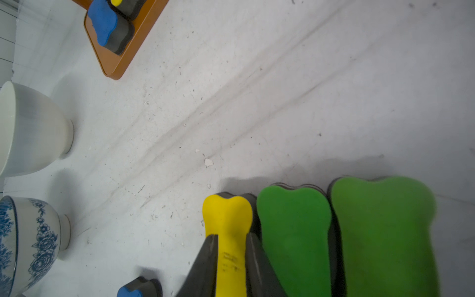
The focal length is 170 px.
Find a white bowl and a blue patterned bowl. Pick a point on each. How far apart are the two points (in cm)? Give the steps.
White bowl: at (37, 131), depth ~ 20.9 cm
Blue patterned bowl: at (35, 232), depth ~ 19.6 cm
Offset in the image plane ~ 11.4 cm
Depth offset = 20.9 - 19.6 = 1.3 cm
Total distance = sqrt(offset in the image plane**2 + depth offset**2) = sqrt(11.4**2 + 1.3**2) = 11.5 cm
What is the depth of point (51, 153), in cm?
23.3
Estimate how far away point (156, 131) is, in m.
0.175
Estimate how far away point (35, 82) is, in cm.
37.4
